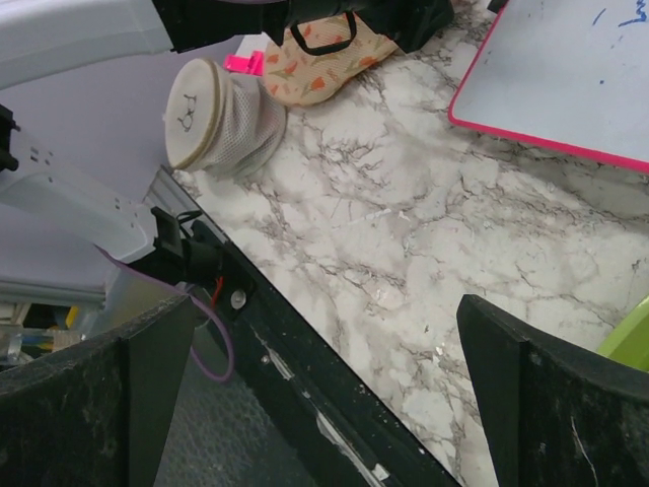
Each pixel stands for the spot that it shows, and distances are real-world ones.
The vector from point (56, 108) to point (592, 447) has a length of 833 mm.
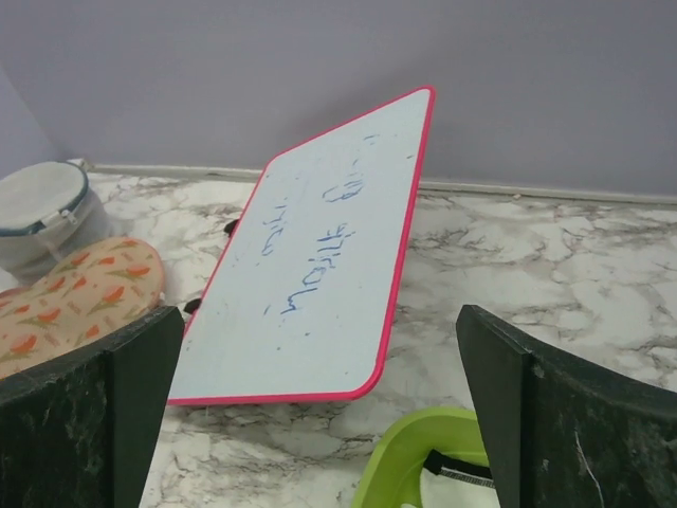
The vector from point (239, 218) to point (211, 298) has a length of 148 mm.
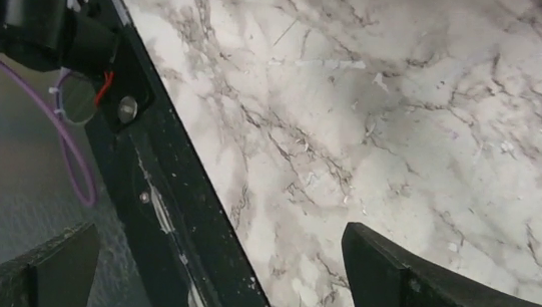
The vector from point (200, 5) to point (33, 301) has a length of 396 mm.
